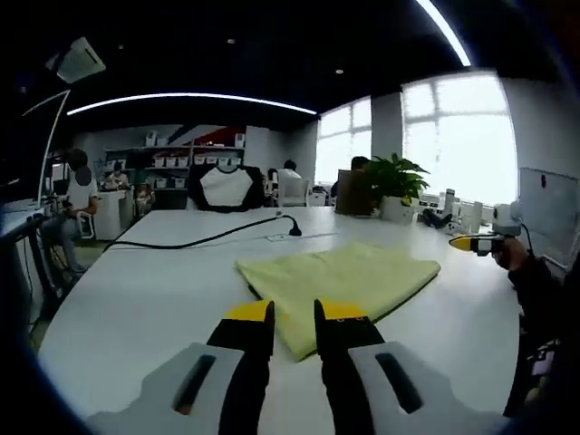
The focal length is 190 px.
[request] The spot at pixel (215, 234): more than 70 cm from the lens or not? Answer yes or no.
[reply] No
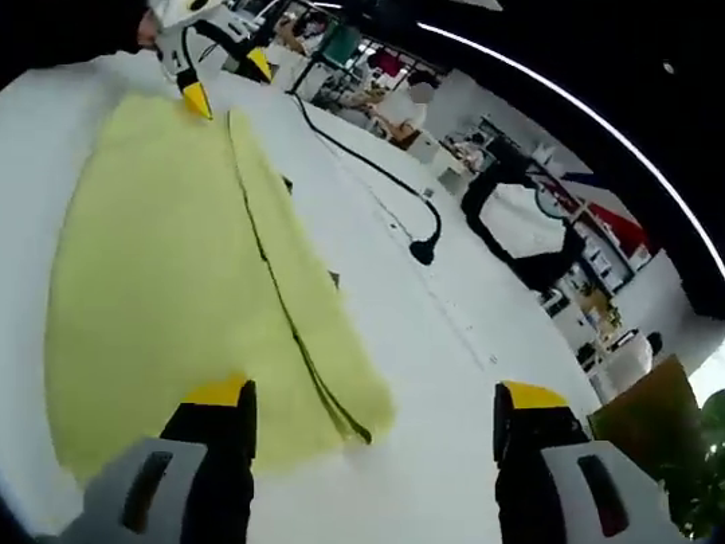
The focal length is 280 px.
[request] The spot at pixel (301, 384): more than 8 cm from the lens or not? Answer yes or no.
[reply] Yes
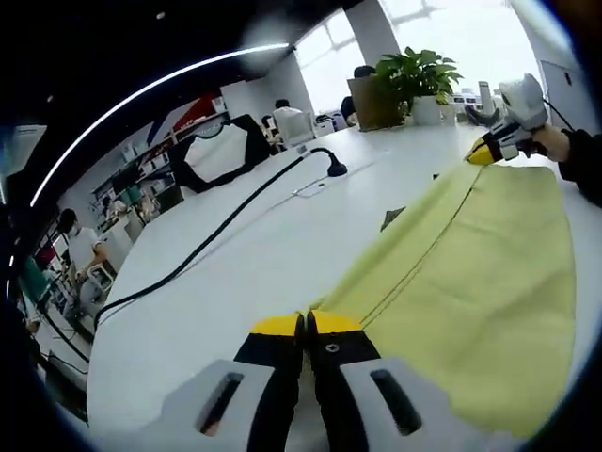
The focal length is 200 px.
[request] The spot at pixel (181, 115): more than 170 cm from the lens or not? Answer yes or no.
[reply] Yes
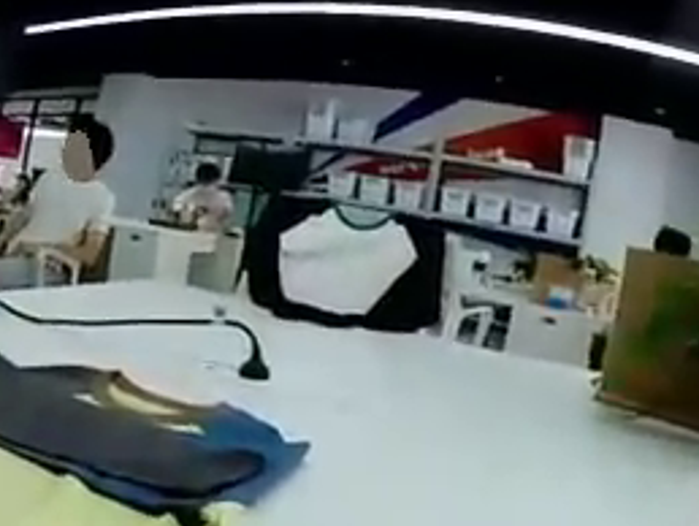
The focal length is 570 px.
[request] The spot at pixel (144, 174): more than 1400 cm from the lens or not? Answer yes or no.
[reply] No
